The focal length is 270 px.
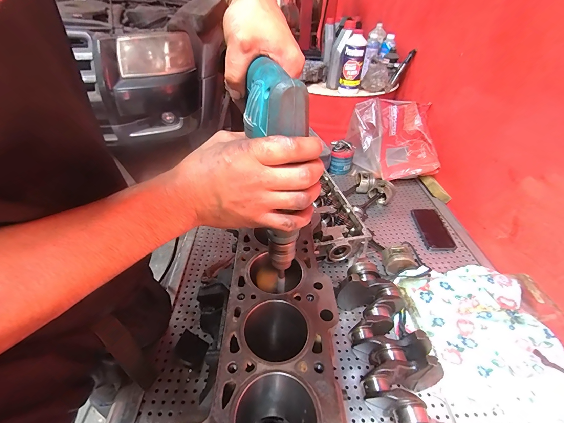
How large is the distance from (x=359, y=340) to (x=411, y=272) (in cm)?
24.4

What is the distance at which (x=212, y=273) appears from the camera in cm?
65.2

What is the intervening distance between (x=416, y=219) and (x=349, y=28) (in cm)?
74.8

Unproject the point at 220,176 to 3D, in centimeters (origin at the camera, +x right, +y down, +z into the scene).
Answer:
(-5.2, -3.0, 22.5)

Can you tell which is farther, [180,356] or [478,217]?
[478,217]

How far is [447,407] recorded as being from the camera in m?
0.448

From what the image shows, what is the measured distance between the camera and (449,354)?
0.503m

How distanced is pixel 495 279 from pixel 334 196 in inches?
16.85

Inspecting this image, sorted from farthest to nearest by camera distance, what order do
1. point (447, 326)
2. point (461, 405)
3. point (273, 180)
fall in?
point (447, 326), point (461, 405), point (273, 180)

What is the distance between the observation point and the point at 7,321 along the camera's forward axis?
0.508 ft

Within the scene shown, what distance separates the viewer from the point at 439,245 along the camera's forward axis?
72.9cm

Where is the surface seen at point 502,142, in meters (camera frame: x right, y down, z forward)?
(0.579, -0.180, 0.698)

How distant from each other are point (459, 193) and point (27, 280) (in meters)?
1.025

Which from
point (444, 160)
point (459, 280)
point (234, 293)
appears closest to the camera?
point (234, 293)

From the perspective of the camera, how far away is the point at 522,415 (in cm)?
43.2

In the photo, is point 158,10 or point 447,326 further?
point 158,10

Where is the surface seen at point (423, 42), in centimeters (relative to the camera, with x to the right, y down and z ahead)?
(56.6, -67.7, 106.3)

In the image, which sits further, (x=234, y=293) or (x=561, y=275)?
(x=561, y=275)

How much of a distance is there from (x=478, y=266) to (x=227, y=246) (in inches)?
25.17

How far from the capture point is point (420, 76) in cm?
105.4

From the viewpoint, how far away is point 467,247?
28.29 inches

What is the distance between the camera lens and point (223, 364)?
0.867 ft

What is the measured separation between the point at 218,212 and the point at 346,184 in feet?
2.745
